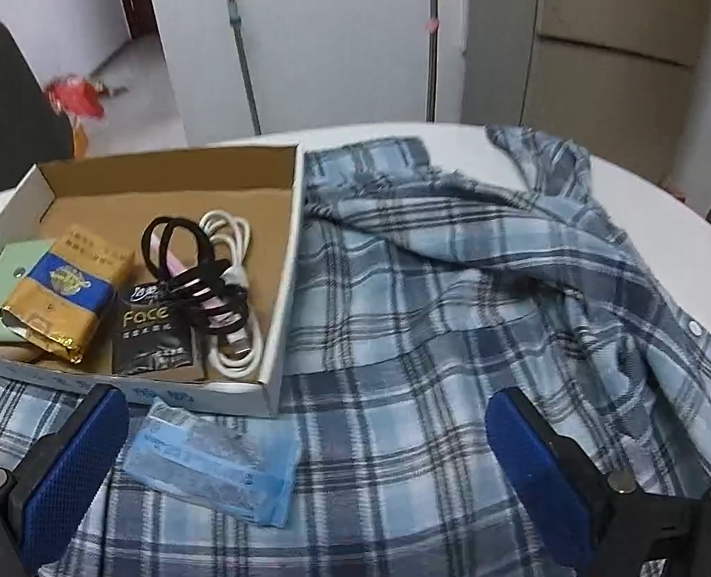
Query: need distance the blue packet located at (212,462) to the surface at (257,576)
Use mm. A rough figure will do.
Result: 59 millimetres
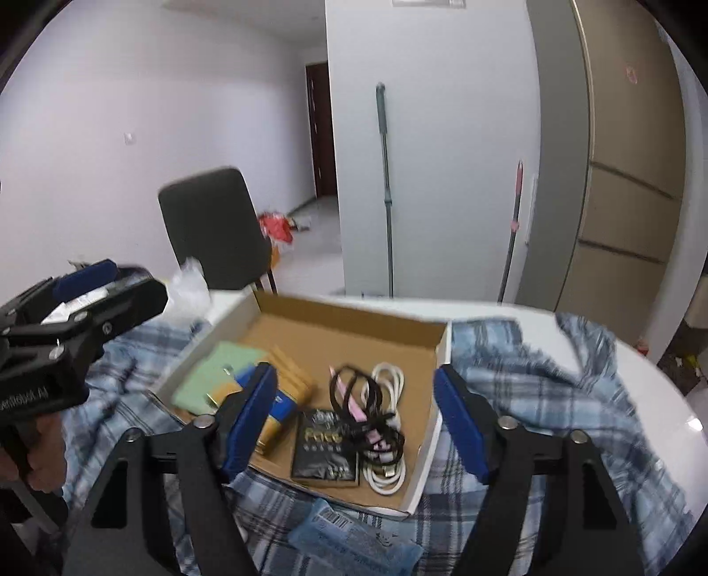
Query: need distance the dark chair located at (213,231) to the black packet located at (325,448)
Use mm. A rough figure will do.
Result: 961 millimetres
